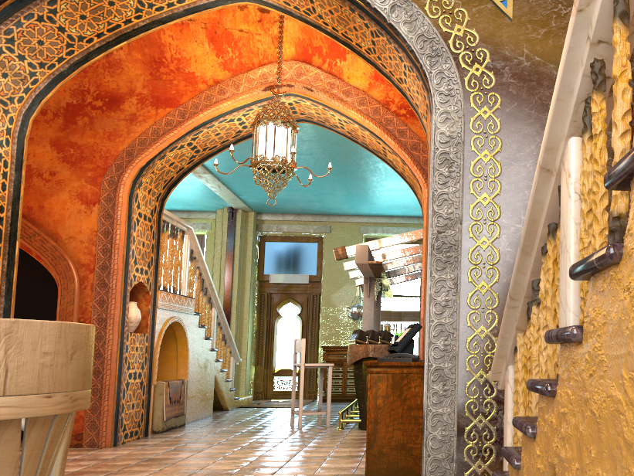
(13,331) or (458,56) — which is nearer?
(13,331)

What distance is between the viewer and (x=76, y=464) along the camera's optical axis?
7.12 metres

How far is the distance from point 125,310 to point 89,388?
714cm

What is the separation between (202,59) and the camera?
883 cm

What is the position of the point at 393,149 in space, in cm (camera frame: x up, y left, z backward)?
(112, -94, -849)

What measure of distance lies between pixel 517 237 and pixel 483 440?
1569 mm

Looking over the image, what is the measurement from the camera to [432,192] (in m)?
4.99

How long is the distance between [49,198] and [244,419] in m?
4.72

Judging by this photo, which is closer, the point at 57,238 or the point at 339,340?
the point at 57,238

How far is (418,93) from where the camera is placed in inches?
229

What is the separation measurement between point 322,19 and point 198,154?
12.5 feet

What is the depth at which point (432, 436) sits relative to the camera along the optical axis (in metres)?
4.66

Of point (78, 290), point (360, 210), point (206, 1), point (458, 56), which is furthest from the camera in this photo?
point (360, 210)

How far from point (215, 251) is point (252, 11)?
28.2 feet

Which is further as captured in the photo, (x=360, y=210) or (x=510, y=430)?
(x=360, y=210)

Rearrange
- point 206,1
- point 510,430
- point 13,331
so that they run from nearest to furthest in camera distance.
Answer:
point 13,331 → point 510,430 → point 206,1

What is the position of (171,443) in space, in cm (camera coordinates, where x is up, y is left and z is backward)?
(-252, 169, -851)

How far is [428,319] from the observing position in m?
4.82

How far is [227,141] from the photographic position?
384 inches

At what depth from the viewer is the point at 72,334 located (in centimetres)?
174

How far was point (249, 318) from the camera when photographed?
16.1m

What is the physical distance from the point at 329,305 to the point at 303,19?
10.2 metres

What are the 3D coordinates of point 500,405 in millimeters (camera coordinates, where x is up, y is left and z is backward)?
(-1254, -1362, -4724)
